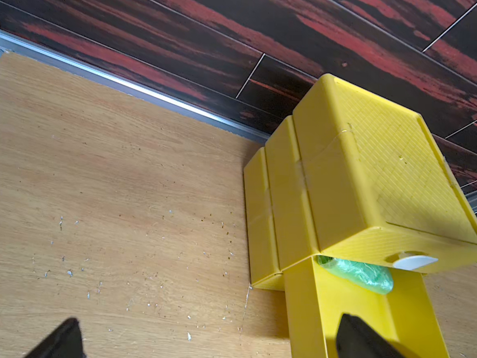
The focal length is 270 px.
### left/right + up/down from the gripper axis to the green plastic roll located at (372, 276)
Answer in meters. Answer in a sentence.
Move the gripper 0.219 m right and 0.188 m down.

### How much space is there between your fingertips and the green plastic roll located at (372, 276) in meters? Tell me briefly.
Something like 0.354 m.

